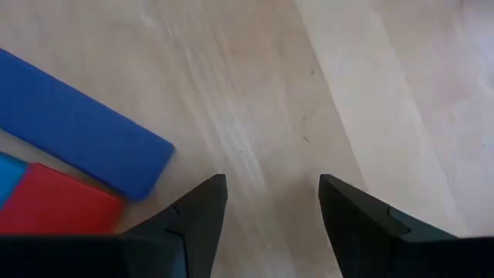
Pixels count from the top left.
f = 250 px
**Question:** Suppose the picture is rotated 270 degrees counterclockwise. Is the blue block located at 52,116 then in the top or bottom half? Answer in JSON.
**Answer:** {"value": "top"}

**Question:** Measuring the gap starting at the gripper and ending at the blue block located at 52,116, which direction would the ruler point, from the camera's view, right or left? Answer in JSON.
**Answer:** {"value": "left"}

